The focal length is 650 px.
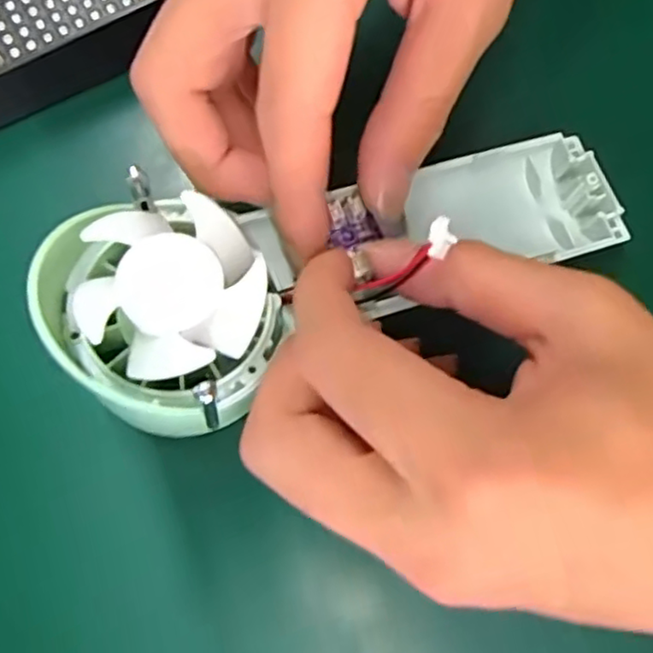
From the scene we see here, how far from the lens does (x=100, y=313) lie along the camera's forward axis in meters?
0.162

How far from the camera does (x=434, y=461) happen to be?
0.409 ft

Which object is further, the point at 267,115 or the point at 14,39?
the point at 14,39

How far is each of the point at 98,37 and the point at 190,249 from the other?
0.323 feet

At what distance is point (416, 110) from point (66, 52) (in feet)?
0.399

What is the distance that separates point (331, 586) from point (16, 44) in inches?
8.25

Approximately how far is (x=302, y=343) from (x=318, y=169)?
48 millimetres

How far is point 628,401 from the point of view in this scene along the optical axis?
5.42 inches

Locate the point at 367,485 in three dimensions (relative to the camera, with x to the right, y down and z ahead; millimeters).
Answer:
(9, 35, 144)

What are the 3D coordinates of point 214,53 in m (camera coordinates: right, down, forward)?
(-0.029, -0.070, 0.167)

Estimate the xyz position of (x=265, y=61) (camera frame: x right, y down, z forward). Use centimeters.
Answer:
(-1.5, -6.4, 15.8)

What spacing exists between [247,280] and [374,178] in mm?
47

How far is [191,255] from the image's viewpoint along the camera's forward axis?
17.0 cm

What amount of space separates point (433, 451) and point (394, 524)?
0.023 m

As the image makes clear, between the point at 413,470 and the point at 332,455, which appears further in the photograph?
the point at 332,455

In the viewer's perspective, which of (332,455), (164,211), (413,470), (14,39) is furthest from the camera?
(14,39)

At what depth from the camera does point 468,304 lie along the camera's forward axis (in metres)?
0.166

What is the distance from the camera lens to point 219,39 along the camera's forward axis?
16.6 cm

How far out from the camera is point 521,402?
0.453 feet

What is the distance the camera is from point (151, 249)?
0.169m

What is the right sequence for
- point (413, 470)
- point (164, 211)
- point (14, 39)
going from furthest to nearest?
1. point (14, 39)
2. point (164, 211)
3. point (413, 470)

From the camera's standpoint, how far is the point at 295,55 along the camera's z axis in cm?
15.5
